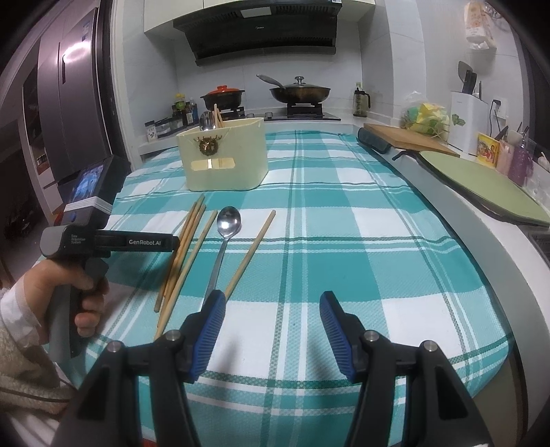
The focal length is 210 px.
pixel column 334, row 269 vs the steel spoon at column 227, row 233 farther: The steel spoon at column 227, row 233.
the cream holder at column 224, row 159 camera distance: 36 centimetres.
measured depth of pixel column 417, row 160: 31 centimetres.
